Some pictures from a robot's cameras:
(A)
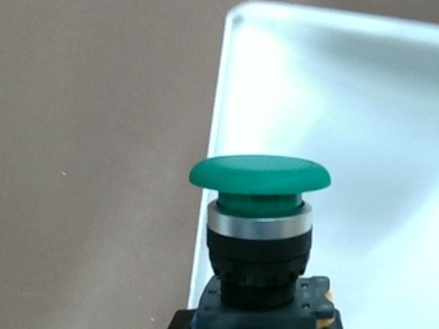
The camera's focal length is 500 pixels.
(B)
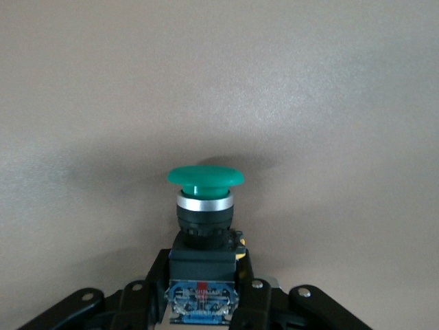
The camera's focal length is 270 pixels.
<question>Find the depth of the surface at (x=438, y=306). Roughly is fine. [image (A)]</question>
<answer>27 cm</answer>
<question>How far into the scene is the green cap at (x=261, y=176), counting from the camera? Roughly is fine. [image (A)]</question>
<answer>14 cm</answer>
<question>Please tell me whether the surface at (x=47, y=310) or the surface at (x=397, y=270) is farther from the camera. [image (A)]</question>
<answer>The surface at (x=47, y=310)</answer>
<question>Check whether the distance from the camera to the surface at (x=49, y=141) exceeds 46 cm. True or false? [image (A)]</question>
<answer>False</answer>
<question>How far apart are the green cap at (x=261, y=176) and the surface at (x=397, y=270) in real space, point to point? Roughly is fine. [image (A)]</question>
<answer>17 cm</answer>
